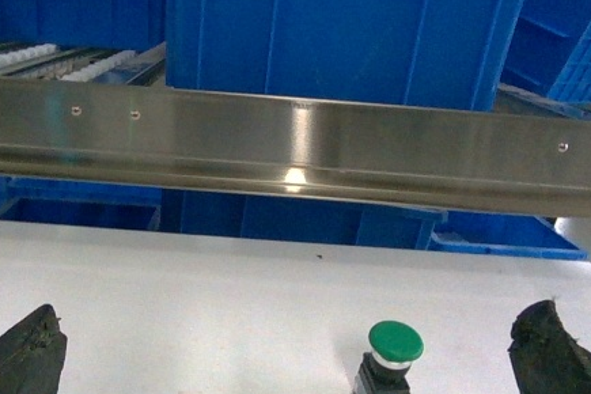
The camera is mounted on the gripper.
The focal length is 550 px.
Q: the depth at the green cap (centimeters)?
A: 38.2cm.
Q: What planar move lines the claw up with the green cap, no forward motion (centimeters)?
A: 9.7cm to the right, 20.5cm down.
